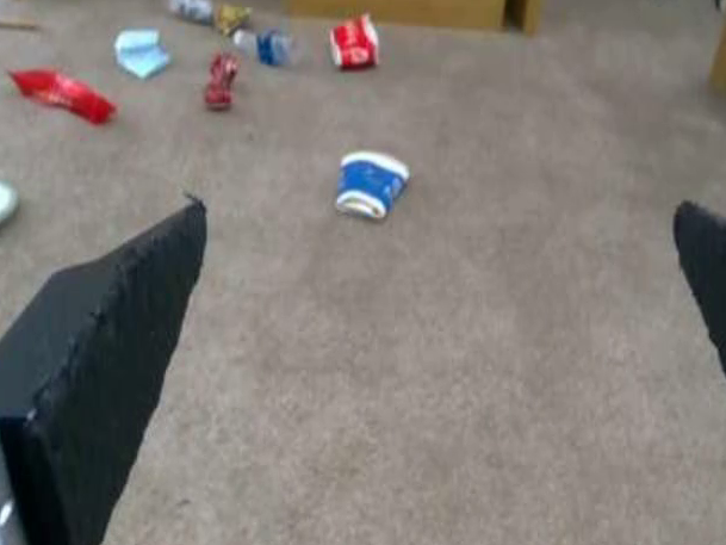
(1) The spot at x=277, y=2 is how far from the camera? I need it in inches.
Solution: 61.2 in
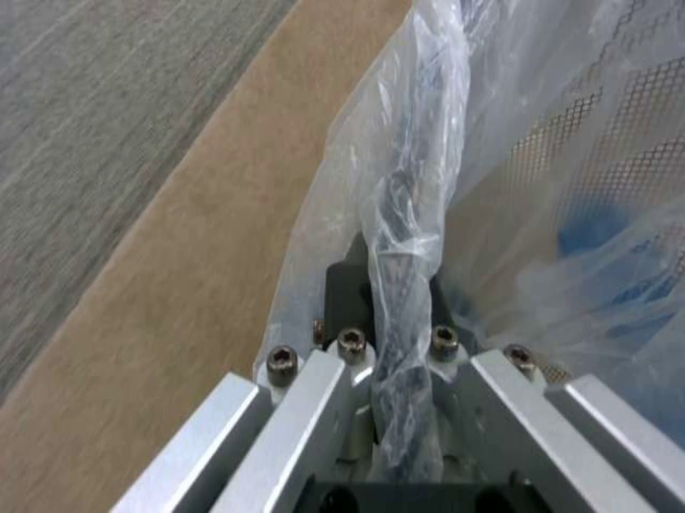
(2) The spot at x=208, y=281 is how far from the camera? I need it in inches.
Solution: 16.6 in
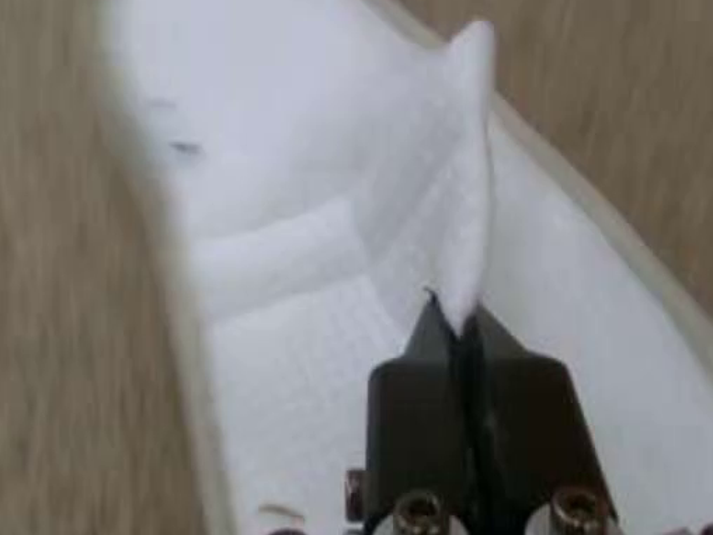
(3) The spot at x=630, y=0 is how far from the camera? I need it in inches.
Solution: 7.5 in
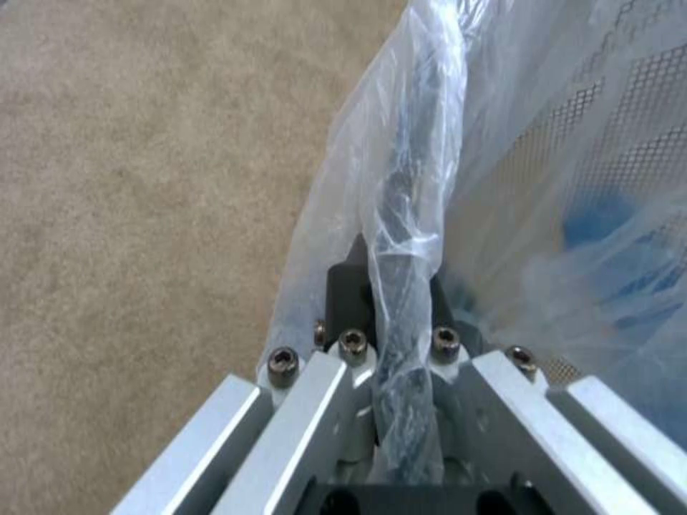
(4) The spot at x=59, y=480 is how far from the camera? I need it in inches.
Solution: 13.5 in
